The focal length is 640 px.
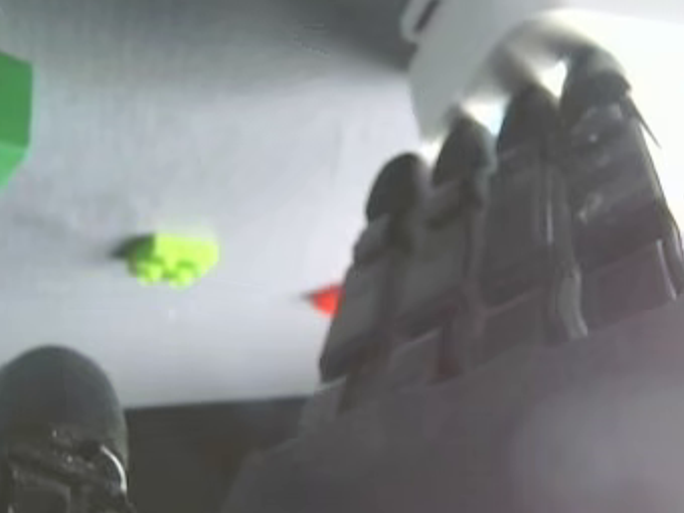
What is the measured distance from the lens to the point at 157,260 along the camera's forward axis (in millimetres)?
410

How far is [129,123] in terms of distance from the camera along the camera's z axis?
0.931 feet

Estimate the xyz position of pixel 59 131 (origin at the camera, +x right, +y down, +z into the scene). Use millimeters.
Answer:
(-124, -55, 282)

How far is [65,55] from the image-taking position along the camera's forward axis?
23.7cm

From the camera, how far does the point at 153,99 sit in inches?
10.64

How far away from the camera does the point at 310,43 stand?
0.823 feet

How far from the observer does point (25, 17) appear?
8.55 inches

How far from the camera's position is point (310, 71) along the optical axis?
268 millimetres

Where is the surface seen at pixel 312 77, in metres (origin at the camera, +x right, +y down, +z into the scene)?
(-0.012, -0.077, 0.272)

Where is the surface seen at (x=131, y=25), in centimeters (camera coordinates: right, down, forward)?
(-7.5, -8.3, 22.8)

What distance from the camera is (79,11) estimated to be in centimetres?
21.8

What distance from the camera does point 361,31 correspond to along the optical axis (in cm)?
24.8
